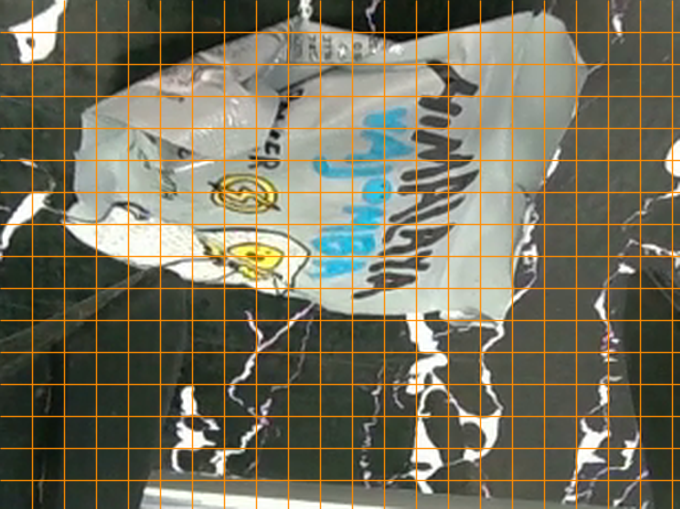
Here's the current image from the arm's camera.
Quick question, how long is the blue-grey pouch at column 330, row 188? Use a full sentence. In real life, the blue-grey pouch at column 330, row 188 is about 9.6 cm long.
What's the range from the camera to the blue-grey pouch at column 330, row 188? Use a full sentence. Seen from the camera, the blue-grey pouch at column 330, row 188 lies at a depth of 17.2 cm.
